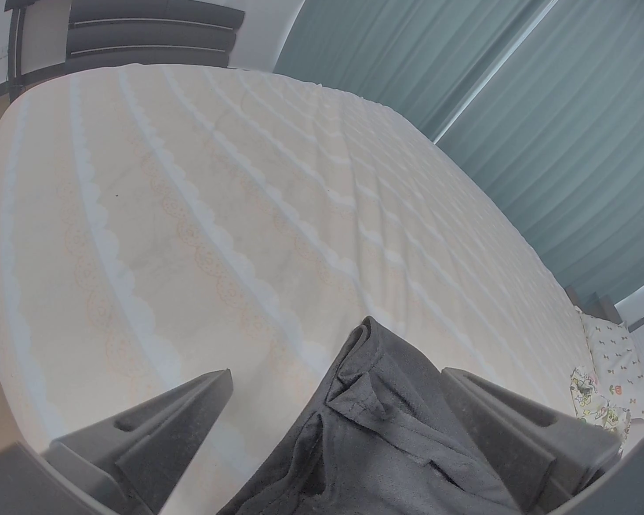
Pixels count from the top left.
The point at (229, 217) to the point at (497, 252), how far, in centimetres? roughly 62.4 cm
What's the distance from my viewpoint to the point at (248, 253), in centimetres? roughly 17.3 cm
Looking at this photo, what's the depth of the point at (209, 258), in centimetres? roughly 15.5 cm
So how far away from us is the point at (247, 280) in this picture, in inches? roughly 6.3 in
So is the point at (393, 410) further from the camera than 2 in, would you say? yes
